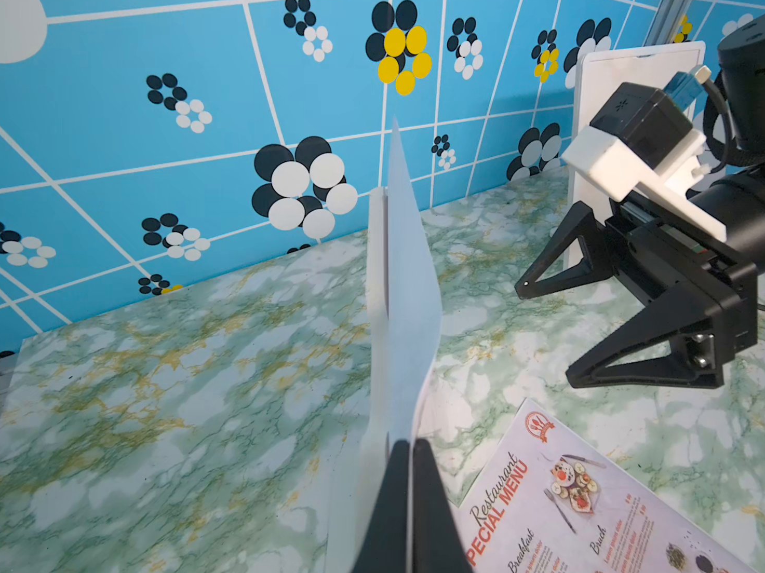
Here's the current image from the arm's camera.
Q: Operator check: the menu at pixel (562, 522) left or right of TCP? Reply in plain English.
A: In the photo, the menu at pixel (562, 522) is found to the right of the gripper.
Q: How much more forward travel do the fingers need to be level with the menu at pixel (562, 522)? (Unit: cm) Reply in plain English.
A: The along-axis distance from the fingertips to the menu at pixel (562, 522) works out to 13.8 centimeters.
